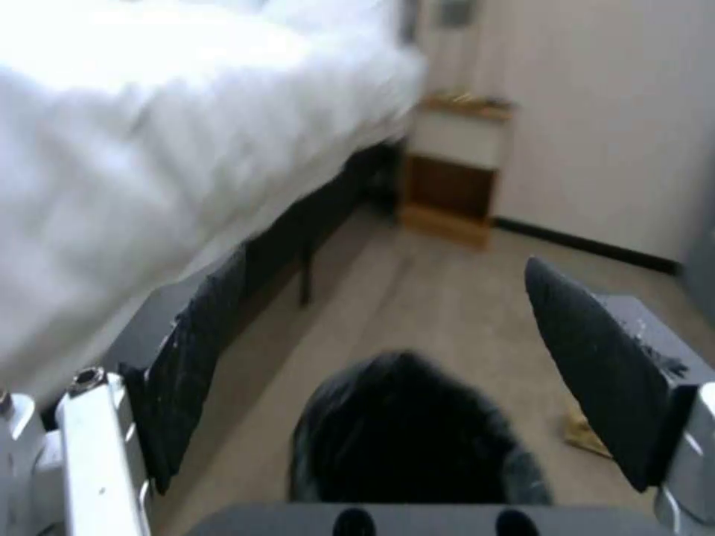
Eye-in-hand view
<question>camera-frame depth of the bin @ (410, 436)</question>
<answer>Depth: 19.7 in.</answer>
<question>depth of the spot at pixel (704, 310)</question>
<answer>Depth: 54.1 in.</answer>
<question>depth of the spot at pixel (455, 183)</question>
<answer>Depth: 70.2 in.</answer>
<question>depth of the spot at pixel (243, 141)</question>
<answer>Depth: 22.2 in.</answer>
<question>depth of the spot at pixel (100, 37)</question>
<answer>Depth: 16.6 in.</answer>
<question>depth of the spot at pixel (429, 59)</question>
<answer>Depth: 70.0 in.</answer>
